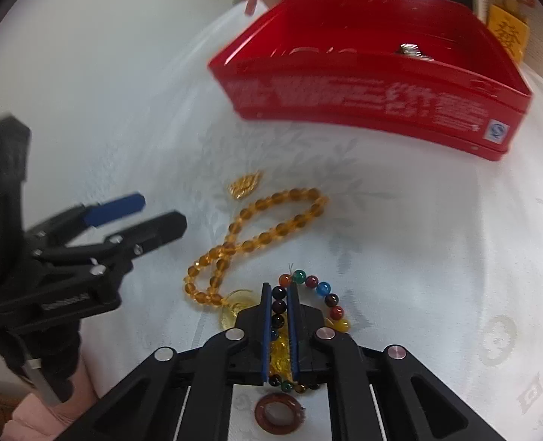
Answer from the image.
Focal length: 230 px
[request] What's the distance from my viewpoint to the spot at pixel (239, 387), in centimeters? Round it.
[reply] 11
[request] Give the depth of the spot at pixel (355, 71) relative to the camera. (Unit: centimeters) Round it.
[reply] 11
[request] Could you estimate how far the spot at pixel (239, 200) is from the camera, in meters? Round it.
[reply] 0.16
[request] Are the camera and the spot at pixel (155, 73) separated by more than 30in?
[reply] no
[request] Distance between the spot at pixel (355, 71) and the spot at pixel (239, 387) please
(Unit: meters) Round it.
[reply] 0.21
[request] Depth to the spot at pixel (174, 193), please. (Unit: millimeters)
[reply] 196
